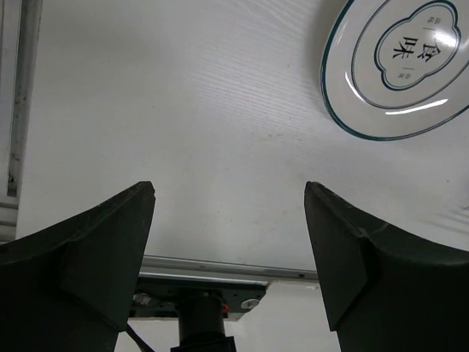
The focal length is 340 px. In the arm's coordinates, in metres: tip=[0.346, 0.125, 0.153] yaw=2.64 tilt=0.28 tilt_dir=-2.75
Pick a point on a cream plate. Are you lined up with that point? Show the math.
Cream plate: pixel (419, 44)
Where the gripper would land: (199, 63)
Gap right in the picture: about 0.182 m
Gap up in the picture: about 0.004 m
Picture right, in the arm's axes = (cos(yaw), sin(yaw)) = (cos(2.64), sin(2.64)) = (-0.877, 0.481)
Picture up, in the arm's axes = (-sin(yaw), cos(yaw)) = (-0.481, -0.877)
Move = gap right * picture right + gap up * picture up = 0.182 * (-0.877, 0.481) + 0.004 * (-0.481, -0.877) = (-0.162, 0.084) m
New position = tip + move = (0.346, 0.125) + (-0.162, 0.084) = (0.184, 0.209) m
Distance to move = sqrt((-0.162)^2 + 0.084^2) = 0.182 m
Lined up (within 0.02 m)? 0.182 >= 0.02, so no
